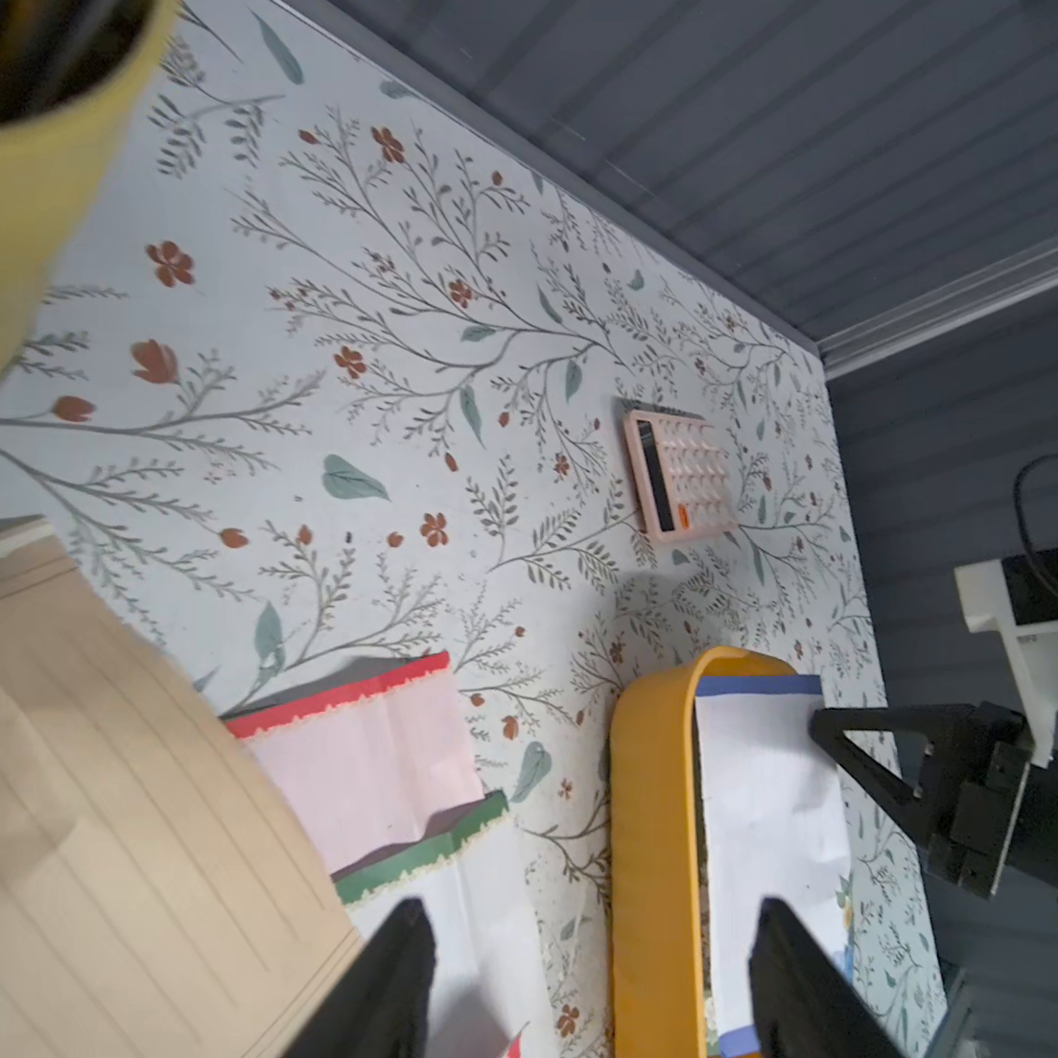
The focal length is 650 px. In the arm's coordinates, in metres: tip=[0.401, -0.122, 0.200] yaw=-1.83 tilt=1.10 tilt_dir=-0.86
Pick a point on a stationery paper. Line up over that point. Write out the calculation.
Stationery paper: at (777, 850)
Where the gripper would land: (178, 871)
Offset right in the picture ≈ 0.264 m
Offset up in the picture ≈ 0.000 m
Picture right, in the arm's axes = (cos(yaw), sin(yaw)) = (cos(-1.83), sin(-1.83)) = (-0.256, -0.967)
Picture up, in the arm's axes = (-sin(yaw), cos(yaw)) = (0.967, -0.256)
Move = offset right × picture right + offset up × picture up = 0.264 × (-0.256, -0.967) + 0.000 × (0.967, -0.256) = (-0.068, -0.255) m
Target = tip + move = (0.401, -0.122) + (-0.068, -0.255) = (0.333, -0.377) m
Distance to move = √((-0.068)² + (-0.255)²) = 0.264 m
Lined up to begin with (within 0.02 m)? 0.264 ≥ 0.02, so no
